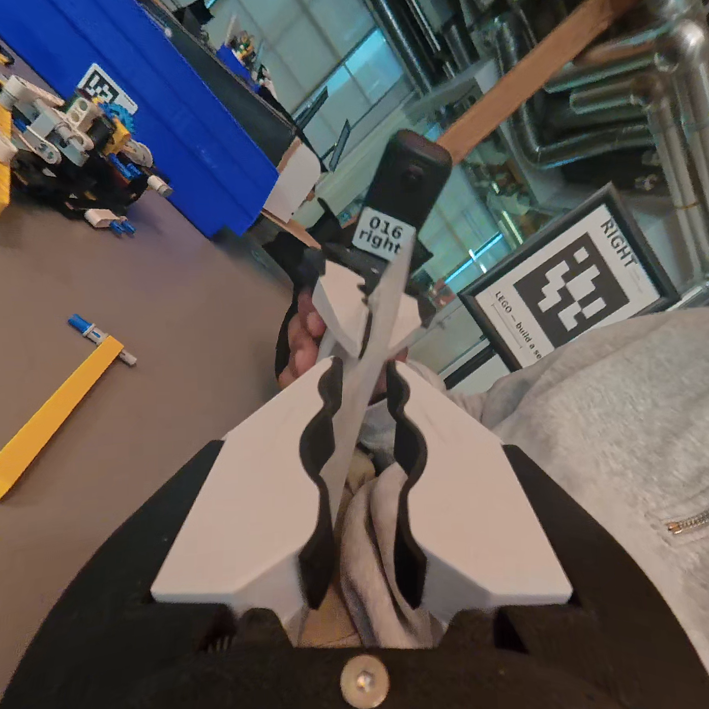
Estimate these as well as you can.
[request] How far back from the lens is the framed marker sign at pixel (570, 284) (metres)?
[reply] It's 0.753 m away.
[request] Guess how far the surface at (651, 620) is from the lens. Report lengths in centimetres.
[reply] It's 5.4 cm away.
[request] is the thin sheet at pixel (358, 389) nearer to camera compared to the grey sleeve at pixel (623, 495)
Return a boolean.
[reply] True
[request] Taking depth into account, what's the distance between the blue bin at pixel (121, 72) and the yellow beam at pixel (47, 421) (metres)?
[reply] My estimate is 0.371 m.
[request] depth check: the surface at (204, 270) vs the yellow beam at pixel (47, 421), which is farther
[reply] The surface at (204, 270) is the more distant one.
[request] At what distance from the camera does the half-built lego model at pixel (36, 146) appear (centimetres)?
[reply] The camera is 25.0 cm from the half-built lego model at pixel (36, 146).
